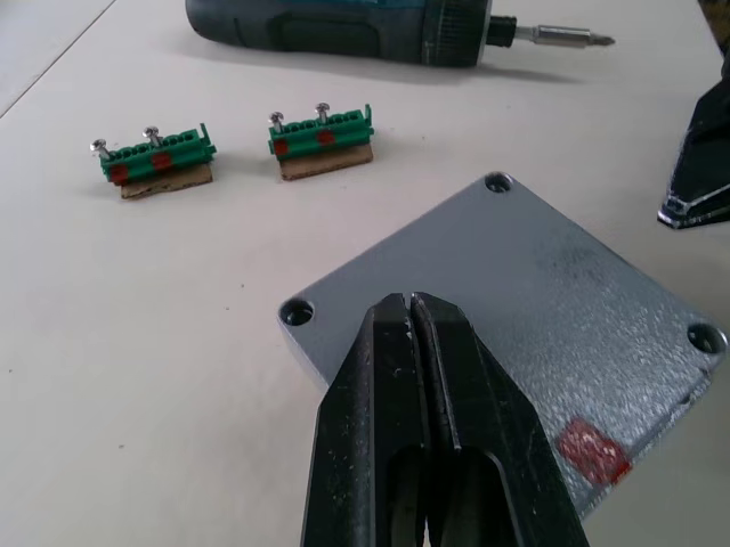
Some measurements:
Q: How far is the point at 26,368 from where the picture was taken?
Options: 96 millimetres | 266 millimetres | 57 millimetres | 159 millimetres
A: 159 millimetres
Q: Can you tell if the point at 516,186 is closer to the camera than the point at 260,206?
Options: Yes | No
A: Yes
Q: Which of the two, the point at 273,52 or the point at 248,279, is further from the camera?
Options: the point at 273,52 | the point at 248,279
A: the point at 273,52
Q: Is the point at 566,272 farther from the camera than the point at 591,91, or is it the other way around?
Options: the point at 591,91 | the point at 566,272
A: the point at 591,91
